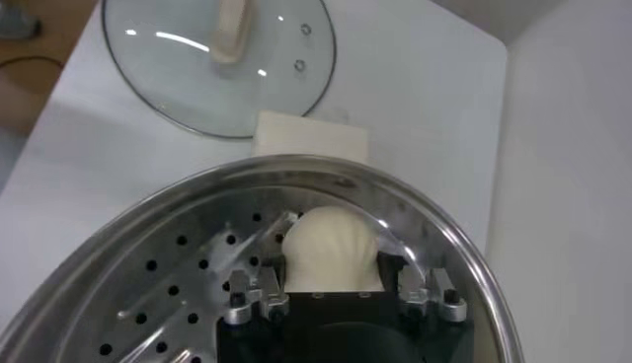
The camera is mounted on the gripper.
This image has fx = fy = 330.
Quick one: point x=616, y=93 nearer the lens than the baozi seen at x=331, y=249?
no

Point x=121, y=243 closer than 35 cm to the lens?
yes

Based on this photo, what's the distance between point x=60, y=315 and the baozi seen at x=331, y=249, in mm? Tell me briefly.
From point x=60, y=315 to the baozi seen at x=331, y=249 it is 159 mm.

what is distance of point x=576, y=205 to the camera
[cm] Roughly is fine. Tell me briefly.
The estimated depth of point x=576, y=205 from the camera is 41 cm.

